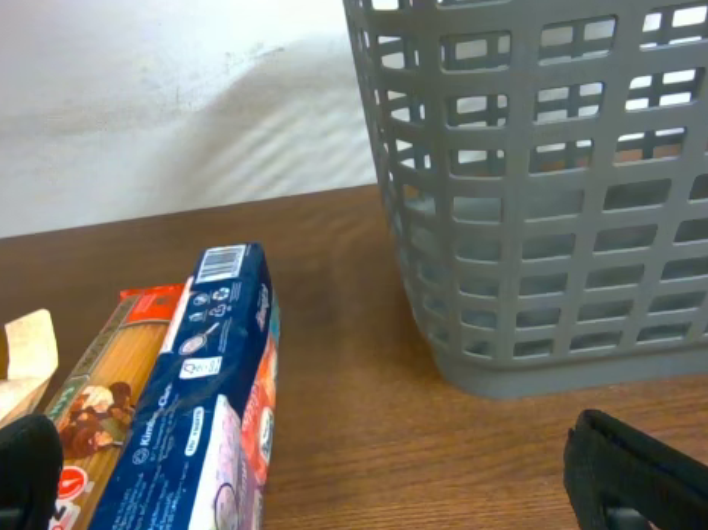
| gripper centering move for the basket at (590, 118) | 100mm right / 40mm up |
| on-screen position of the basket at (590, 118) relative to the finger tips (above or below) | above |
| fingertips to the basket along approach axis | 123mm |
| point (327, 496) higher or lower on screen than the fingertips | lower |
